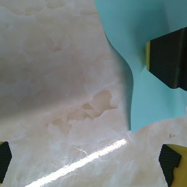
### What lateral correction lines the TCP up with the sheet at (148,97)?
Right by 0.087 metres.

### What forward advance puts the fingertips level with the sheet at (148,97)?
Approximately 0.116 metres.

